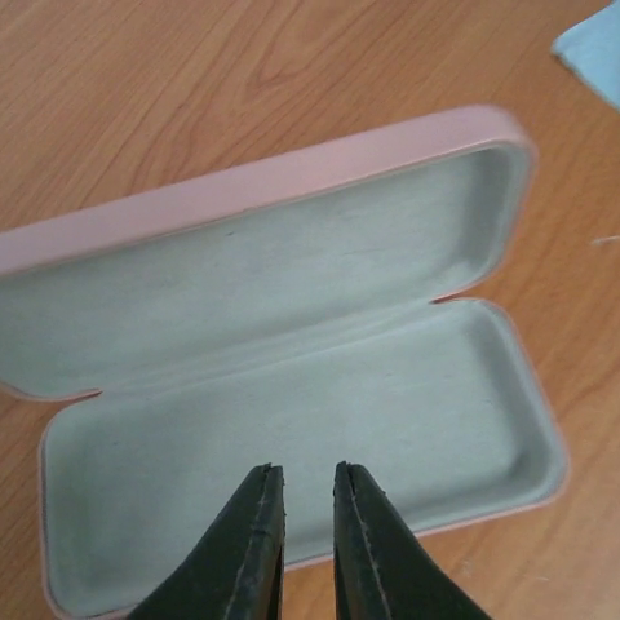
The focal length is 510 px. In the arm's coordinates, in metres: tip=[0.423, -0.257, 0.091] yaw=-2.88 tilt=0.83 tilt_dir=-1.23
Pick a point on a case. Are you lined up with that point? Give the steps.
Case: at (251, 315)
Spot straight below the gripper: (329, 506)
Gap right in the picture ≈ -0.025 m
Gap up in the picture ≈ 0.061 m
Picture right, in the arm's axes = (cos(yaw), sin(yaw)) = (cos(-2.88), sin(-2.88)) = (-0.966, -0.259)
Picture up, in the arm's axes = (-sin(yaw), cos(yaw)) = (0.259, -0.966)
Move = gap right × picture right + gap up × picture up = -0.025 × (-0.966, -0.259) + 0.061 × (0.259, -0.966) = (0.040, -0.052) m
Goal = tip + move = (0.423, -0.257) + (0.040, -0.052) = (0.463, -0.309) m
Length of the move = √(0.040² + (-0.052)²) = 0.066 m
Lined up (within 0.02 m)? 0.066 ≥ 0.02, so no
